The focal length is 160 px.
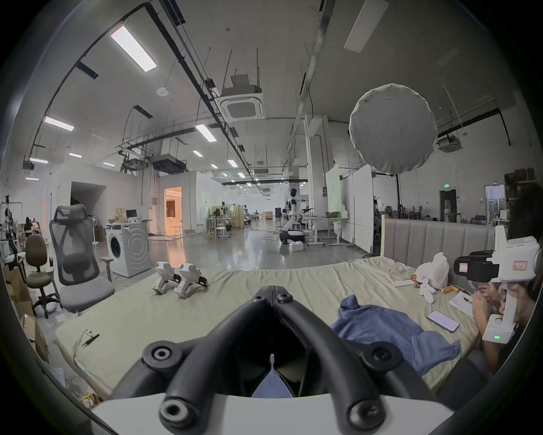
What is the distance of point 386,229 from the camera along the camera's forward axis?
1189 mm

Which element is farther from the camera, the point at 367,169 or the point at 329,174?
the point at 329,174

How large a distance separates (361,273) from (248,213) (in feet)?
23.155

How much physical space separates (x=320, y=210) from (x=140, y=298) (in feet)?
19.882

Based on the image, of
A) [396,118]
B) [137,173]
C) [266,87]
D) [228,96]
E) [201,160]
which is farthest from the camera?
[201,160]

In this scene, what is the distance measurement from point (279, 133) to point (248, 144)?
1.991m

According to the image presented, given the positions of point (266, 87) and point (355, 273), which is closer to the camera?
point (355, 273)

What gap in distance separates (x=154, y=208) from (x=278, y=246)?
20.746 feet

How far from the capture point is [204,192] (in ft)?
24.237

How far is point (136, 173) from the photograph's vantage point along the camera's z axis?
587.1cm

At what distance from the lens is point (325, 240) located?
189.33 inches

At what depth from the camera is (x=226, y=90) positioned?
262.2 centimetres

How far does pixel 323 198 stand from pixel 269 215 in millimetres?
2763

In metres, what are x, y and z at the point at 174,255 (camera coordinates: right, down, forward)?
(-2.422, 0.937, 3.436)

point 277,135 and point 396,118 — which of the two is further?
point 277,135

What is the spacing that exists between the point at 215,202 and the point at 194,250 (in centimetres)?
429.0

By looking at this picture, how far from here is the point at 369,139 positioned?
1126 millimetres

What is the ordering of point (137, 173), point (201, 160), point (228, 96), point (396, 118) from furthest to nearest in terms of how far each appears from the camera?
point (201, 160) → point (137, 173) → point (228, 96) → point (396, 118)

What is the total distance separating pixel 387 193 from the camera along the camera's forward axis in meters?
8.247

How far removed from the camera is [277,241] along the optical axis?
4964 millimetres

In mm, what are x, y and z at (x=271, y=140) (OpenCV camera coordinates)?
(-40, -4132, 7968)

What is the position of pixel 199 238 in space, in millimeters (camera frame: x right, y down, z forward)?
(-2868, 807, 5952)

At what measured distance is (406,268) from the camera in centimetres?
85.8
